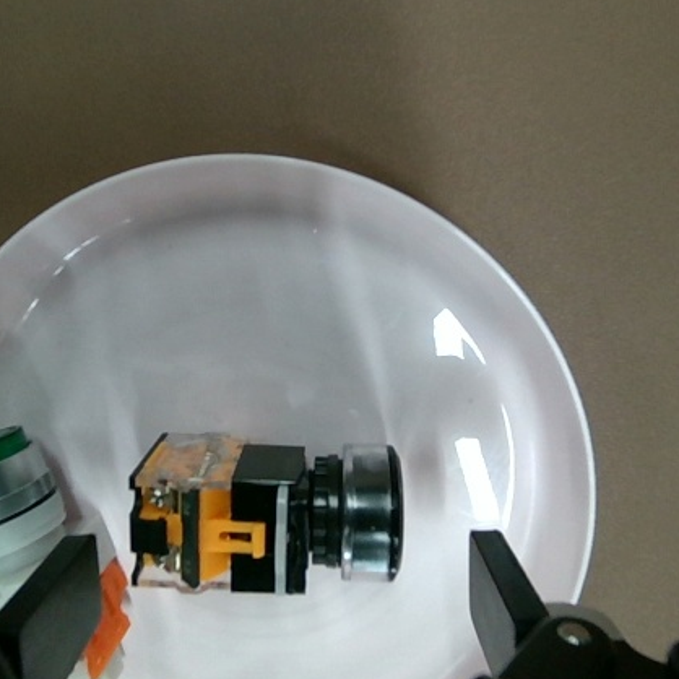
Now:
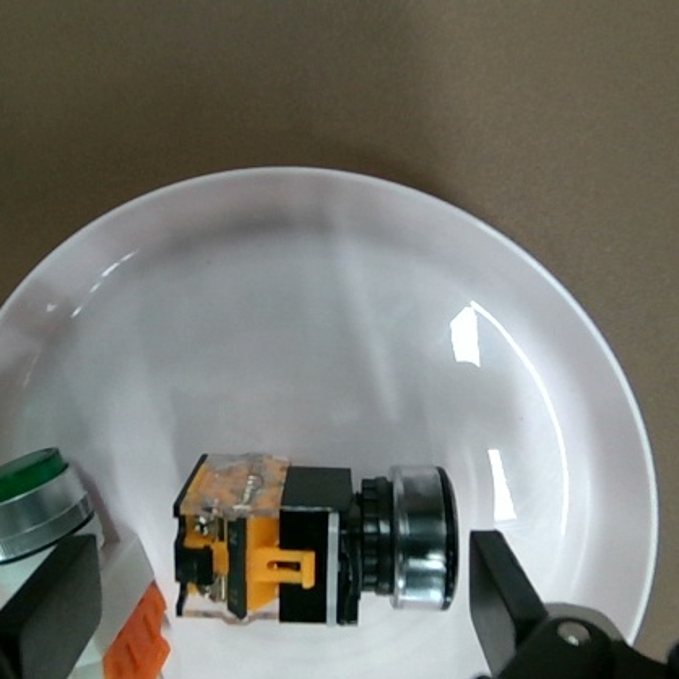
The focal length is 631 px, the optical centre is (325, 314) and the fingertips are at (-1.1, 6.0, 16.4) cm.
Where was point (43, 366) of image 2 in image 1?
[8, 344]
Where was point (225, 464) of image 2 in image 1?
[184, 442]
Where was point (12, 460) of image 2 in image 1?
out of view
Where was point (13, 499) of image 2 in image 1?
out of view
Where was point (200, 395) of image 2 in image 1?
[162, 375]
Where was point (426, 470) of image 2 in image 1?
[376, 448]
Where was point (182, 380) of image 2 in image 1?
[145, 361]
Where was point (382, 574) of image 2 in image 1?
[330, 545]
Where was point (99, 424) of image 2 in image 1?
[63, 402]
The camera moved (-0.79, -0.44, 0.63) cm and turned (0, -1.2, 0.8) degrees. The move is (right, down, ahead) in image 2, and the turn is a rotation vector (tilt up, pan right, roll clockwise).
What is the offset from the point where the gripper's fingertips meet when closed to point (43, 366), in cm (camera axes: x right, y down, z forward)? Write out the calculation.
In image 1: (8, 344)
Lens distortion: small
With the camera's turn undone = (8, 344) rotated by (0, 1.2, -0.8) degrees = (25, 348)
Shift in x = 25 - 43 = -18 px
Pixels from centre = 25 - 325 = -300 px
Depth = (focal length * move right - pixels from centre * move ahead) / shift = (631 * (-0.79) - (-300) * 0.63) / (-18) = (-498.49 - (-189)) / (-18) = -309.49 / (-18) = 17.2 cm
Right of the camera = (x - centre x) * depth / focal length = (43 - 325) * 17.2 / 631 = -7.7 cm
Down from the camera = (y - centre y) * depth / focal length = (366 - 314) * 17.2 / 631 = 1.4 cm
Offset = (right, down, depth) - fingertips = (-7.7, 1.4, 17.2) - (-1.1, 6.0, 16.4) = (-6.6, -4.6, 0.8) cm
Between the fingers? no
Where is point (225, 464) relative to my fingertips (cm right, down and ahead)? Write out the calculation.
In image 1: (184, 442)
Lens distortion: small
With the camera's turn undone = (184, 442) rotated by (0, 1.2, -0.8) degrees = (200, 443)
Shift in x = 200 - 225 = -25 px
Pixels from centre = 200 - 325 = -125 px
Depth = (focal length * move right - pixels from centre * move ahead) / shift = (631 * (-0.79) - (-125) * 0.63) / (-25) = (-498.49 - (-78.75)) / (-25) = -419.74 / (-25) = 16.8 cm
Right of the camera = (x - centre x) * depth / focal length = (225 - 325) * 16.8 / 631 = -2.7 cm
Down from the camera = (y - centre y) * depth / focal length = (464 - 314) * 16.8 / 631 = 4.0 cm
Offset = (right, down, depth) - fingertips = (-2.7, 4.0, 16.8) - (-1.1, 6.0, 16.4) = (-1.6, -2.0, 0.4) cm
Between the fingers? no
